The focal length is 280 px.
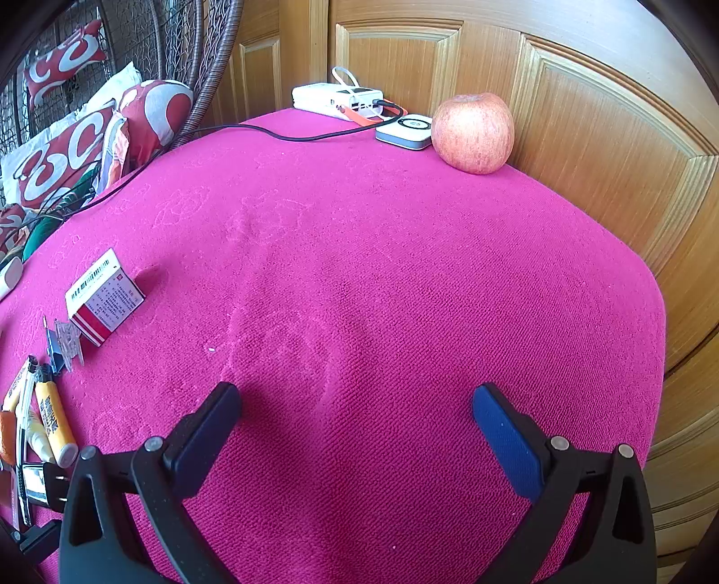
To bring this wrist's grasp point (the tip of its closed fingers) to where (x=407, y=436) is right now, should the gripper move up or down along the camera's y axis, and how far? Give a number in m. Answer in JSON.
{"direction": "down", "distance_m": 0.018}

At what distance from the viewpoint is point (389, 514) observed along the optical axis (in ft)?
0.270

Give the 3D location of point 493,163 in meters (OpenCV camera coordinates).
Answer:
(0.124, -0.127, 0.206)

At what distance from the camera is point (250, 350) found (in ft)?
0.407

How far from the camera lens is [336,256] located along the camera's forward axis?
0.527 feet

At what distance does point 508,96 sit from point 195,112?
17.00 inches

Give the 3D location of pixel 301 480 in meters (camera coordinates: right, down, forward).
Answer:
(-0.022, 0.069, 0.091)

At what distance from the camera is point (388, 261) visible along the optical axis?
0.159 metres

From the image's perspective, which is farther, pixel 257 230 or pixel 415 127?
pixel 415 127

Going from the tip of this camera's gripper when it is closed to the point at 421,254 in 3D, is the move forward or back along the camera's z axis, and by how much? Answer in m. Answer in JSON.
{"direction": "forward", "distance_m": 0.033}

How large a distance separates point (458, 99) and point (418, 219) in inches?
5.41

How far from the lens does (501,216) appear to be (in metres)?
0.189

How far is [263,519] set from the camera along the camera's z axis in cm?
7.9

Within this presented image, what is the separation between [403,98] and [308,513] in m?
0.446

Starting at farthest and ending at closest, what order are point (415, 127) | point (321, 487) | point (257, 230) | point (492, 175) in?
point (415, 127)
point (492, 175)
point (257, 230)
point (321, 487)

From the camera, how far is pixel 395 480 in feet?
0.298

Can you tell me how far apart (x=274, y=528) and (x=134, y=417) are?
0.088 meters

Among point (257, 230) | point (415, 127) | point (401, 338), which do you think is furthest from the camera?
point (415, 127)

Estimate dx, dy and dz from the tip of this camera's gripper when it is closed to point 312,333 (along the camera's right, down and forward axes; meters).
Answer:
(-0.022, -0.022, 0.001)

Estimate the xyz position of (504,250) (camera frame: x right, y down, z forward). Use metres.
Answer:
(0.100, -0.036, 0.166)

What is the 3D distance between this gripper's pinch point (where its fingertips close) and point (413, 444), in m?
0.042

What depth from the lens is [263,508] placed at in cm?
8.2

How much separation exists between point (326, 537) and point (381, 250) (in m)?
0.151

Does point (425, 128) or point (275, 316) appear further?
point (425, 128)

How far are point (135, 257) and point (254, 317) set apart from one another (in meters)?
0.133

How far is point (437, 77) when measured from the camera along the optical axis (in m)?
0.255

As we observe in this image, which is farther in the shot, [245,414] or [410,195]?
[410,195]
